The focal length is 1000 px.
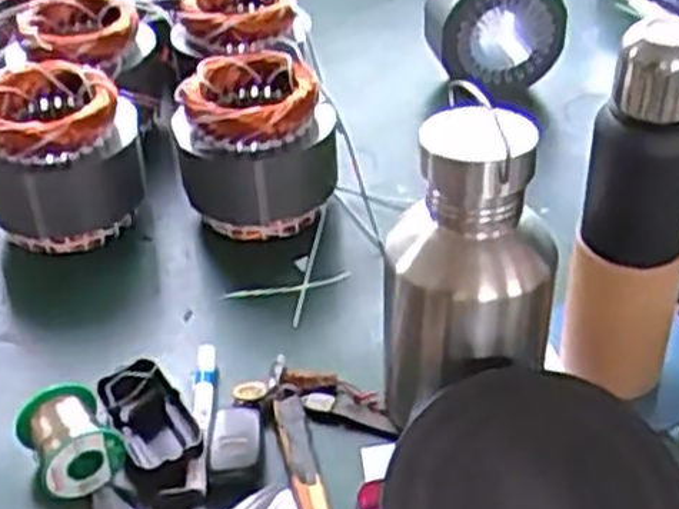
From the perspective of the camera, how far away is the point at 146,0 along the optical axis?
3.849ft

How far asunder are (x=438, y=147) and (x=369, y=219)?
13.72 inches

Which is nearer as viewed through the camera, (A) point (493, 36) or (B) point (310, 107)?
(B) point (310, 107)

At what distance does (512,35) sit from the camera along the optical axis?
3.798 feet

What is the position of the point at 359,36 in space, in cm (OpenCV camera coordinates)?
(2.8, -30.9, 140.7)

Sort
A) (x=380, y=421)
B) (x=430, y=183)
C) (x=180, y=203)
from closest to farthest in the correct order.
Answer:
(x=430, y=183) → (x=380, y=421) → (x=180, y=203)

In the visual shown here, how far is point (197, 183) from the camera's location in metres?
0.939

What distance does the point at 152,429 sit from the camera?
79.4 cm

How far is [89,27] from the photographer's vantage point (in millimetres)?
1129

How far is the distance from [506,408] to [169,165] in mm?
518

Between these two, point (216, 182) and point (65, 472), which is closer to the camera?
point (65, 472)

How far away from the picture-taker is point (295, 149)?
0.933m

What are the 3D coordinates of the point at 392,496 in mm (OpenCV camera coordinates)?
(33, 152, 635)

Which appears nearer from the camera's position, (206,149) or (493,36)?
(206,149)

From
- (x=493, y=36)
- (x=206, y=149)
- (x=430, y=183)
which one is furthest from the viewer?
(x=493, y=36)

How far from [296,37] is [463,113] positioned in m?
0.450

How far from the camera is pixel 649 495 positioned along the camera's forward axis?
24.82 inches

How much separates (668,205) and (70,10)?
0.711 meters

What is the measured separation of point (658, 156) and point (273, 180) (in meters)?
0.380

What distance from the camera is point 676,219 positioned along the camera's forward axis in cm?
70.4

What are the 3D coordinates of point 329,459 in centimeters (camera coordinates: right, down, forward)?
(-0.7, 15.2, 75.0)

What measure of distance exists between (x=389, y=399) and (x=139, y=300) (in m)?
0.292

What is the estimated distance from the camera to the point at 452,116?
687mm
